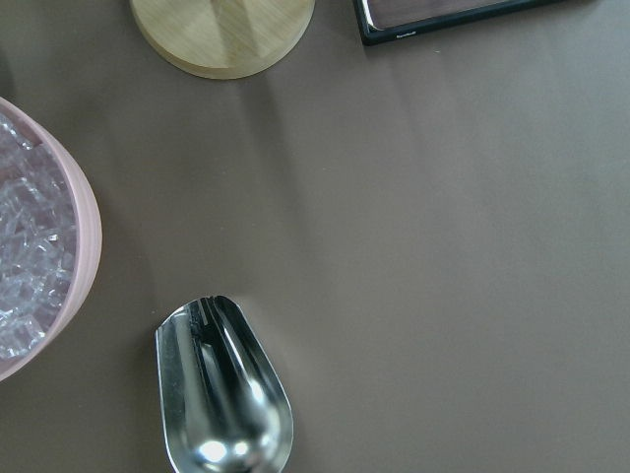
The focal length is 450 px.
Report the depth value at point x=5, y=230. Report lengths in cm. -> Somewhere near 32.5 cm.
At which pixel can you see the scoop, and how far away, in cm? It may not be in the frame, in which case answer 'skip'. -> x=220, y=394, 35.0 cm
